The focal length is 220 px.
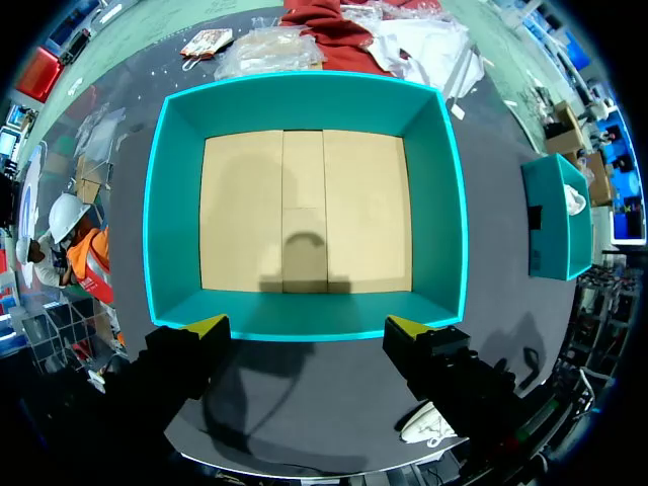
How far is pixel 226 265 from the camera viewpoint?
0.32m

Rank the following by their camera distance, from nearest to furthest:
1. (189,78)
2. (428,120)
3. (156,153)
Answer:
1. (156,153)
2. (428,120)
3. (189,78)

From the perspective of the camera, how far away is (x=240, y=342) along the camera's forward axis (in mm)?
330

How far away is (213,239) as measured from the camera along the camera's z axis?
323mm

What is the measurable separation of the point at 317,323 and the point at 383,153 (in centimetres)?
28.4

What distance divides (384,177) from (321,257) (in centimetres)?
16.6

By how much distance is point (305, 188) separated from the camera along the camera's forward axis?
1.071 feet

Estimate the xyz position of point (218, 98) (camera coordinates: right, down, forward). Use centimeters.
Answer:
(-13.1, -19.1, 21.6)

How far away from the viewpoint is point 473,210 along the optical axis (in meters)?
0.34

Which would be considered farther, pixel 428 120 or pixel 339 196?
pixel 339 196

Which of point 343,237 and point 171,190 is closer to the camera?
point 171,190

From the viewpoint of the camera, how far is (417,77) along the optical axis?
0.33m

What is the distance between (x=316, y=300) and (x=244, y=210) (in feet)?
0.58

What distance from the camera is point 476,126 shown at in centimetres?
34.0

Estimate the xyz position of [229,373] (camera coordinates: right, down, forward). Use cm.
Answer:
(-16.7, 25.0, 33.0)

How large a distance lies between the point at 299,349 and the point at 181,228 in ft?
0.89

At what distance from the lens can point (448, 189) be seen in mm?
221
